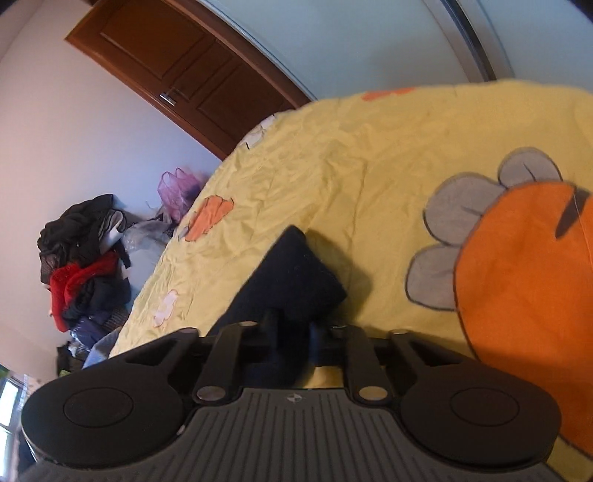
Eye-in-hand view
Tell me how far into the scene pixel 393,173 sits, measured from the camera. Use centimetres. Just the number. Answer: 16.2
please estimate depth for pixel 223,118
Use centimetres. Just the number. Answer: 187.2
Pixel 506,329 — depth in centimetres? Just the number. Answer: 7.4
